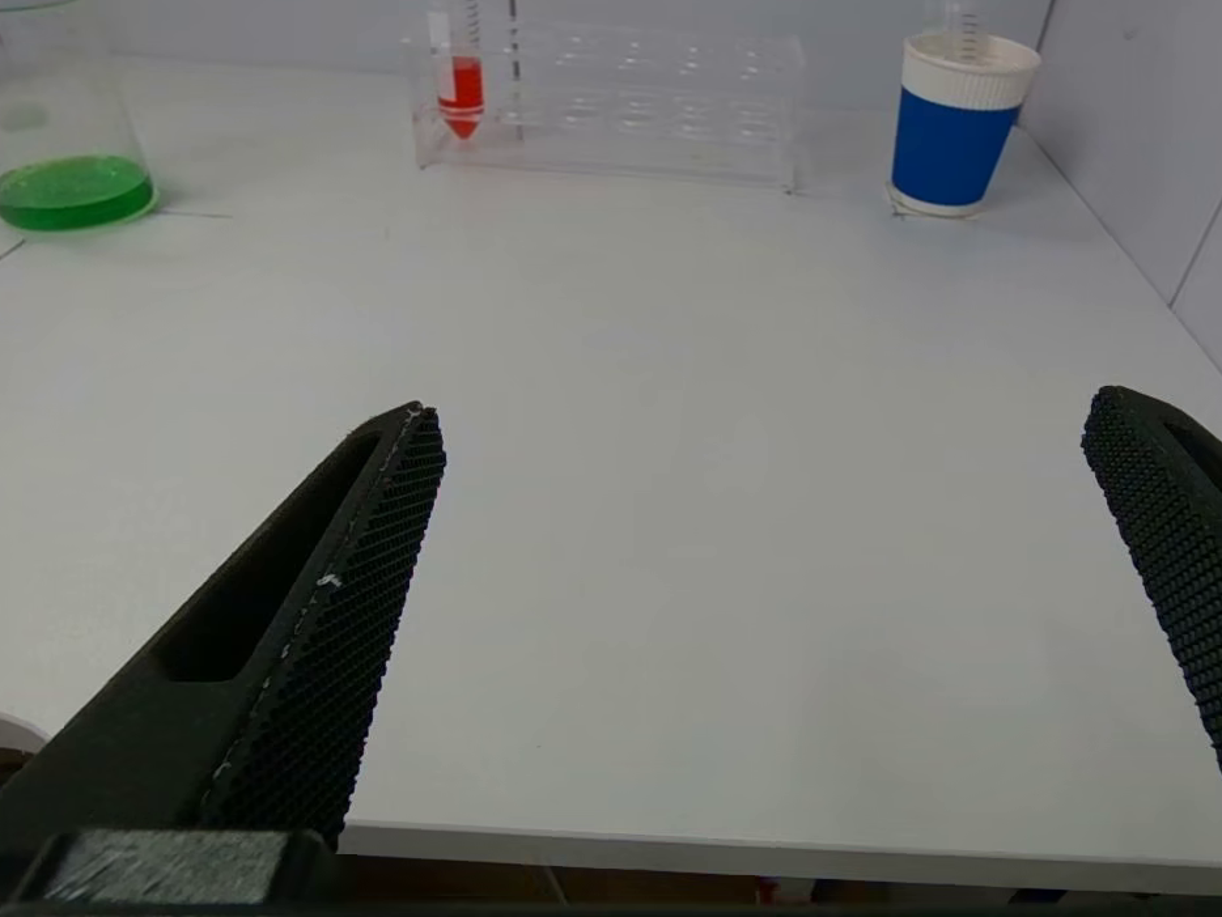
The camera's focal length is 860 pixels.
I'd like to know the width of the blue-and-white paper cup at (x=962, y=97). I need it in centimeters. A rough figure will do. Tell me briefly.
The real width of the blue-and-white paper cup at (x=962, y=97) is roughly 6 cm.
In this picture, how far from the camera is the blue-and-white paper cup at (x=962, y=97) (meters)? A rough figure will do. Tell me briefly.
The blue-and-white paper cup at (x=962, y=97) sits 0.47 m from the camera.
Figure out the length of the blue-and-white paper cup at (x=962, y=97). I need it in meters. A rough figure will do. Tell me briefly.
At its longest, the blue-and-white paper cup at (x=962, y=97) measures roughly 0.09 m.
